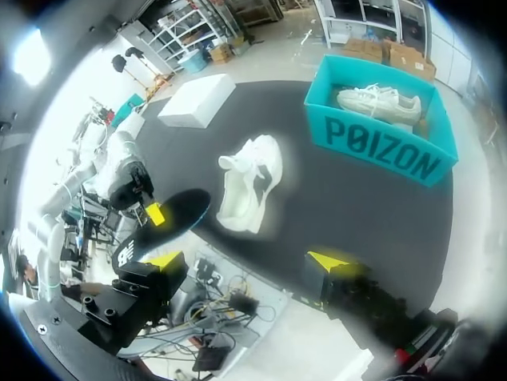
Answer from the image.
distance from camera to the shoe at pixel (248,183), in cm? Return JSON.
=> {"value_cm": 38.8}
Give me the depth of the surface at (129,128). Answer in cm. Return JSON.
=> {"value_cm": 107.4}
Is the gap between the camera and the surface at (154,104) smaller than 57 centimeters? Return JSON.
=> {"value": false}
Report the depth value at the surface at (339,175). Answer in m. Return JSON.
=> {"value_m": 0.403}
